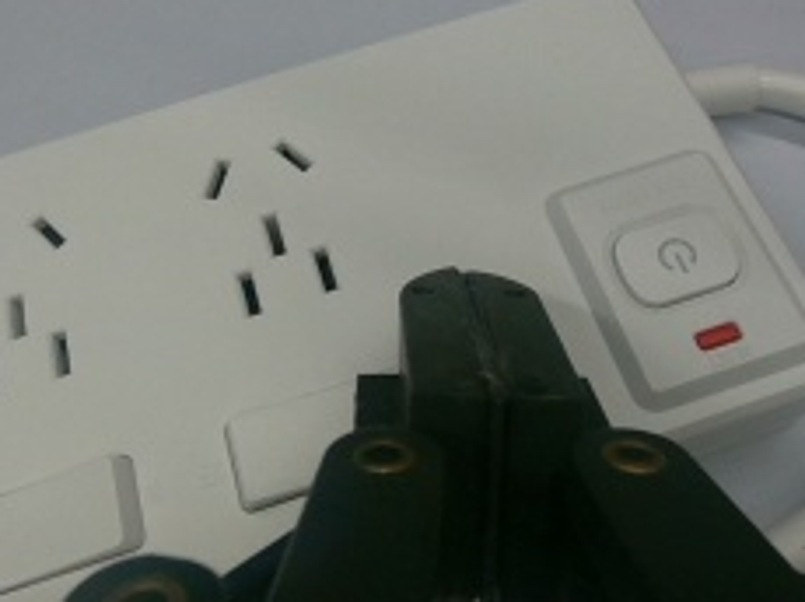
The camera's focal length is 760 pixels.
Question: Starting above the white power strip at (5, 372), does the gripper need to move left in the image to reach the power button at (677, 257)?
Answer: no

Question: Where should a highlight box go to cover the power button at (677, 257), right or left?
Answer: right

